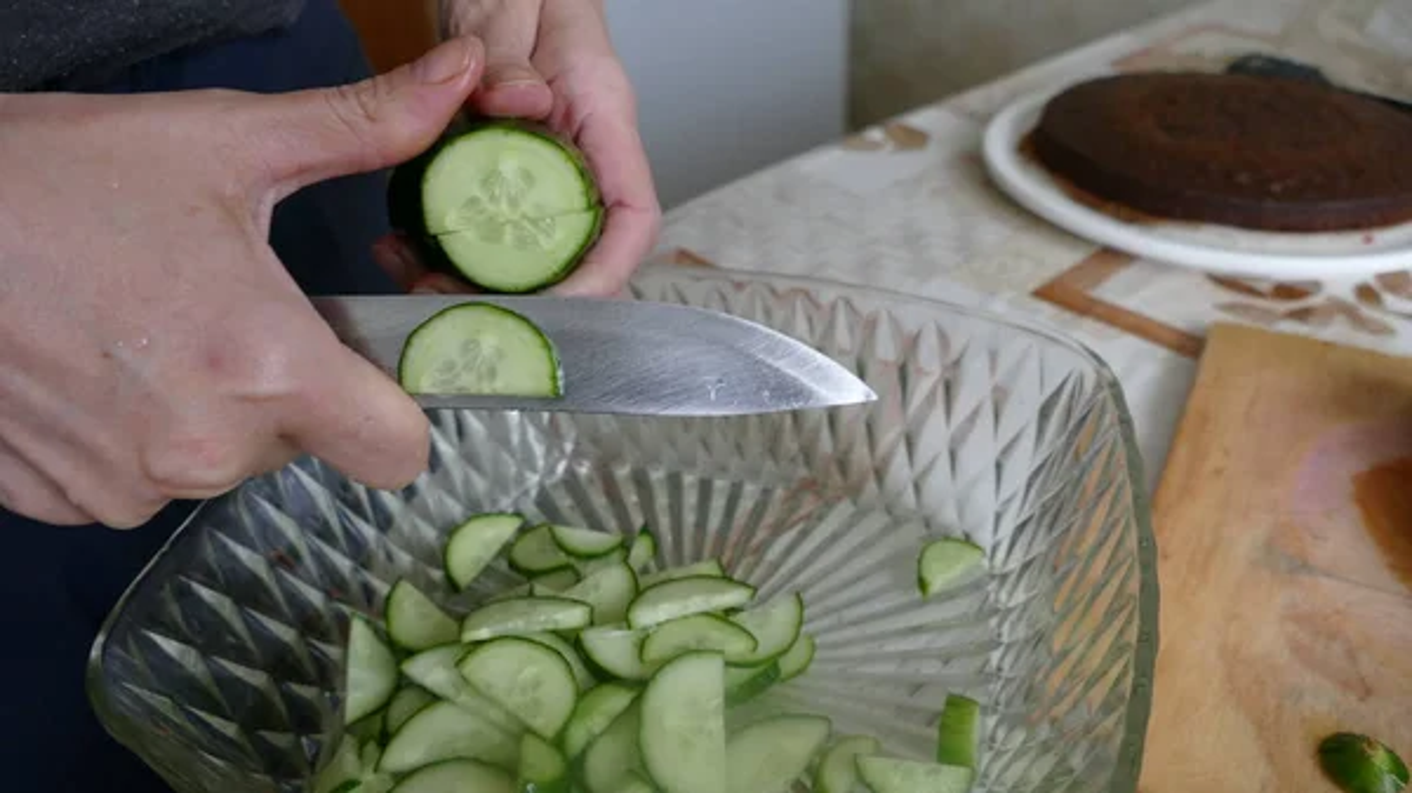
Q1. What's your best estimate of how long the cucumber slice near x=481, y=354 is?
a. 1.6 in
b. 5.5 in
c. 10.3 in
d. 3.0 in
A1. a

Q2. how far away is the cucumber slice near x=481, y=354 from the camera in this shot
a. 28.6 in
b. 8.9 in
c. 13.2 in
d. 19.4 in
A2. d

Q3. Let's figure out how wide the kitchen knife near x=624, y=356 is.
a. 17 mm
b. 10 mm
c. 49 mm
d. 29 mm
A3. d

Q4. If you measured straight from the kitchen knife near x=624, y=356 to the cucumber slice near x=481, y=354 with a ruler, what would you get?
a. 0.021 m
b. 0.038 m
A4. b

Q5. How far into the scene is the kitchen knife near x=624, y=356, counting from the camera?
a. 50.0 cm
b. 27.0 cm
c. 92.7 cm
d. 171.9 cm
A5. a

